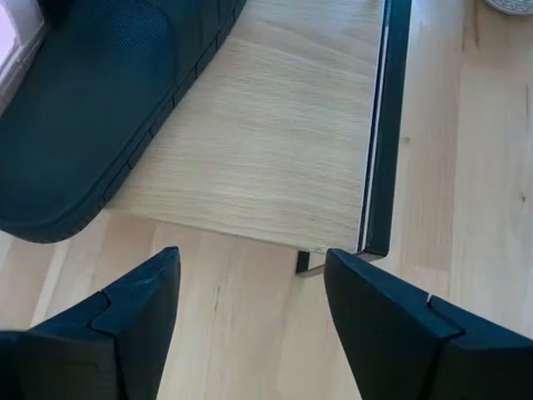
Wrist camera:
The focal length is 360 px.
> Determine the left-right offset of the wide strap at [202, 31] from the fingertips. Answer in a sentence.
That's 22 millimetres left.
> up or down in the picture so the gripper points at the wide strap at [202, 31]
Answer in a sentence.
Go up to aim at the wide strap at [202, 31].
> how far is the wide strap at [202, 31] in front of gripper along the direction its pointing
Answer in a sentence.
The wide strap at [202, 31] is 131 millimetres ahead.
